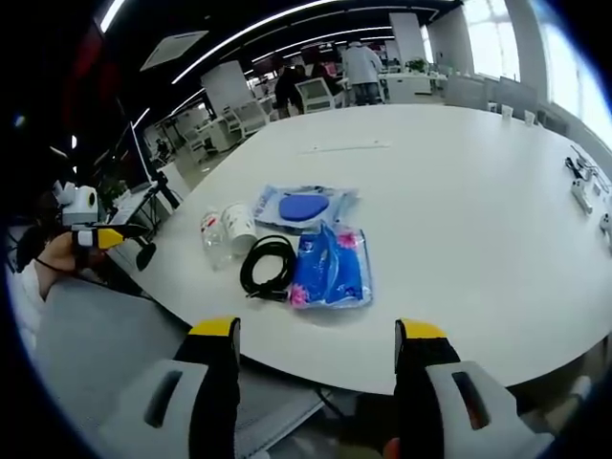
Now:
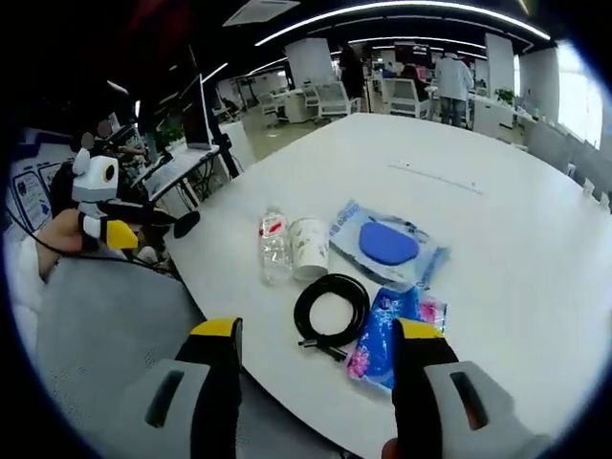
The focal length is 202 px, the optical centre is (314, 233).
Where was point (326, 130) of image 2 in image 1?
[246, 144]
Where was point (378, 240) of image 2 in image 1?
[294, 206]
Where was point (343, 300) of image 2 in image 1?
[275, 257]
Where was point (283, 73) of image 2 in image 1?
[203, 105]
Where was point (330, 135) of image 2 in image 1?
[249, 147]
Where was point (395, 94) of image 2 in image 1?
[309, 95]
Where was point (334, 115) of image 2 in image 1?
[255, 132]
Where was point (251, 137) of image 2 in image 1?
[185, 177]
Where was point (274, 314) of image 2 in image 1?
[226, 287]
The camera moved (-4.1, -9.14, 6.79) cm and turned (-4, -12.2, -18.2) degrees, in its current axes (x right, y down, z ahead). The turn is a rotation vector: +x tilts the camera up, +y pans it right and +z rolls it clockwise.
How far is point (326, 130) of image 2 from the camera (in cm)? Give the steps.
Same point in image 1: (246, 144)
Lens distortion: too large to triangulate
Depth by eye ≈ 85.4 cm
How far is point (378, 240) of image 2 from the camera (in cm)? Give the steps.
Same point in image 1: (294, 206)
Lens distortion: small
Without the rotation = (294, 206) rotated by (4, 12.2, 18.2) degrees = (348, 193)
Shift in y = 193 − 240 = -47 px
Pixels from centre = 193 − 233 = -40 px
Depth = (focal length × move down − pixels from centre × move ahead) ÷ shift = (202 × (-9.14) − (-40) × 6.79) ÷ (-47) = (-1846.28 − (-271.6)) ÷ (-47) = -1574.68 ÷ (-47) = 33.5 cm
